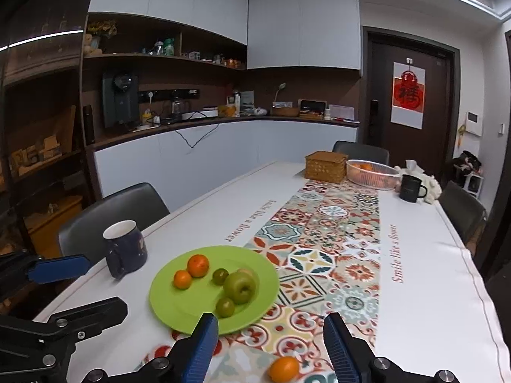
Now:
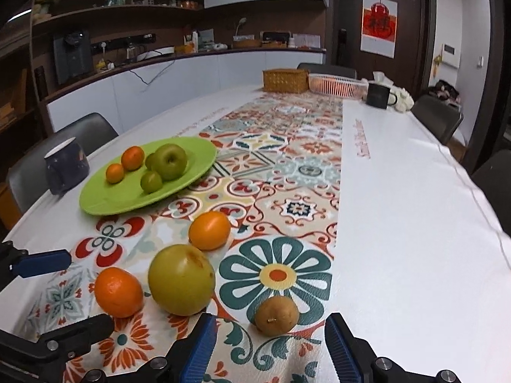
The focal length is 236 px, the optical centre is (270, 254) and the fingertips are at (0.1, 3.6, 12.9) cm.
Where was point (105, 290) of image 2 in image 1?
out of view
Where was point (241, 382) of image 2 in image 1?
out of view
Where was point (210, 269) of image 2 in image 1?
out of view
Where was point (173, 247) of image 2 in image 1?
out of view
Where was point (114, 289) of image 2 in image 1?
out of view
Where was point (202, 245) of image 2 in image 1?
[280, 381]
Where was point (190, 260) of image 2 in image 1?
out of view
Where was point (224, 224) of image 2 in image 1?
[295, 366]
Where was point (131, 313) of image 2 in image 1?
out of view
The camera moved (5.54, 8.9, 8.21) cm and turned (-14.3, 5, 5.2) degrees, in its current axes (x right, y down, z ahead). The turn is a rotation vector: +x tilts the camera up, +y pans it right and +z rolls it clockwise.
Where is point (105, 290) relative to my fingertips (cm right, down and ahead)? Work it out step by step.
Match in image 1: out of view, so can't triangulate
Depth ~ 13.5 cm
Right of the camera ~ -11.7 cm
Down from the camera ~ 2.5 cm
Offset = (right, down, depth) - fingertips = (-11.7, 2.5, 13.5) - (0.1, 3.6, 12.9) = (-11.8, -1.1, 0.6) cm
Between the fingers? no
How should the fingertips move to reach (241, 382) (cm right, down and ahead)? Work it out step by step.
Match in image 1: out of view, so can't triangulate
Depth ~ 13.1 cm
Right of the camera ~ -1.8 cm
Down from the camera ~ 8.0 cm
Offset = (right, down, depth) - fingertips = (-1.8, 8.0, 13.1) - (0.1, 3.6, 12.9) = (-1.9, 4.4, 0.2) cm
Between the fingers? no
